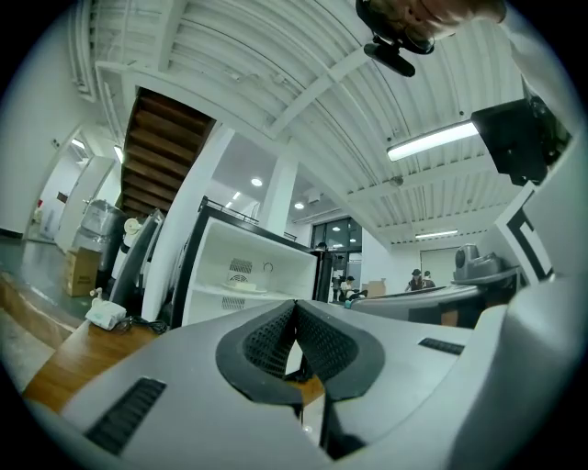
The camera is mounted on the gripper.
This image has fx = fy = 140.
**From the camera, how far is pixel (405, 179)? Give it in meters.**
roughly 2.380 m

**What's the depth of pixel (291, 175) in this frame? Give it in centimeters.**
roughly 202.3 cm

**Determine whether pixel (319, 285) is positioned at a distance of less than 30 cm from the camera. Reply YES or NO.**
NO

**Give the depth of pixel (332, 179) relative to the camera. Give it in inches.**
roughly 113.8 in

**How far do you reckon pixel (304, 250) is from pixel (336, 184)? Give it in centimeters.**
roughly 284.8 cm

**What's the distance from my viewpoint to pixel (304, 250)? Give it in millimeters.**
roughly 572 mm

